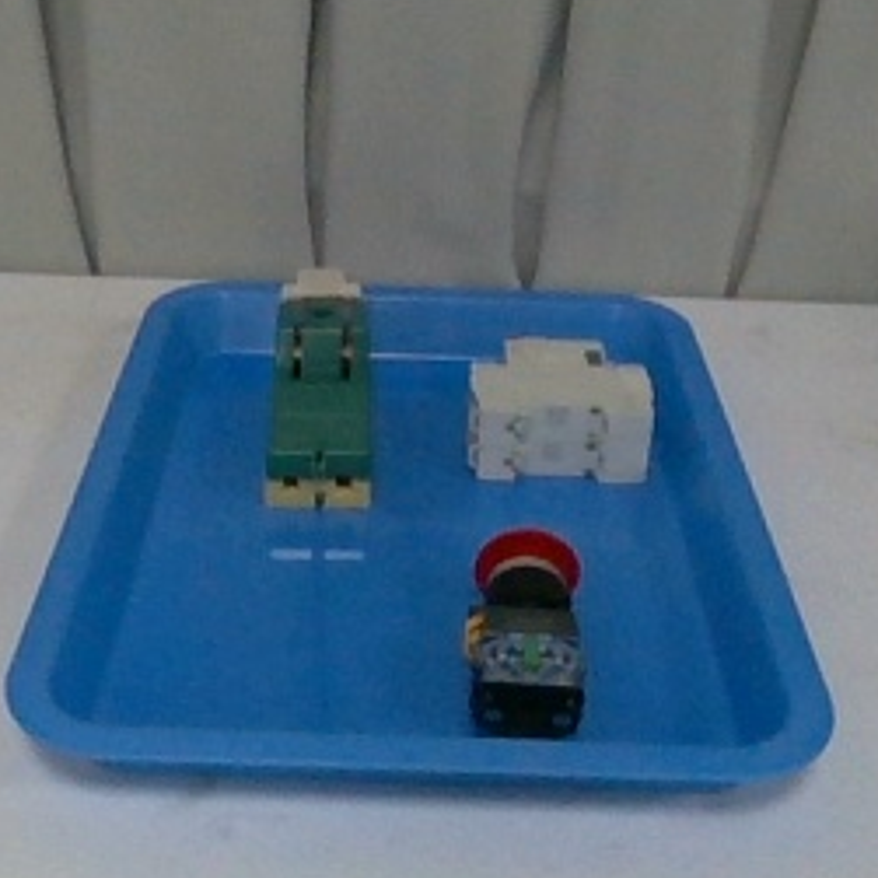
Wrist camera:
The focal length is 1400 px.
Side to side, the width of the green block is about four centimetres.
For the tray versus the green block, closer to the camera is the tray.
From where the picture was taken, the button is about forty-six centimetres away.
The estimated distance from the button at (x=529, y=641) to the tray at (x=117, y=673) is fourteen centimetres.
